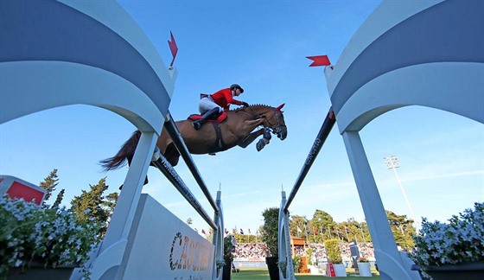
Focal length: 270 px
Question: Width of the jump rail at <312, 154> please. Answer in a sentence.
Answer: I'd estimate 0.3 feet.

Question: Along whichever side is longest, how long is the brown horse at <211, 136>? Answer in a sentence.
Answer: It's about 8.6 feet long.

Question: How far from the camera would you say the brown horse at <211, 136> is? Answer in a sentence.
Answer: It's roughly 12.0 feet from the lens.

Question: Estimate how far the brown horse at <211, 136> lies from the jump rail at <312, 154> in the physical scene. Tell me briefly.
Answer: Straight line: 4.8 feet.

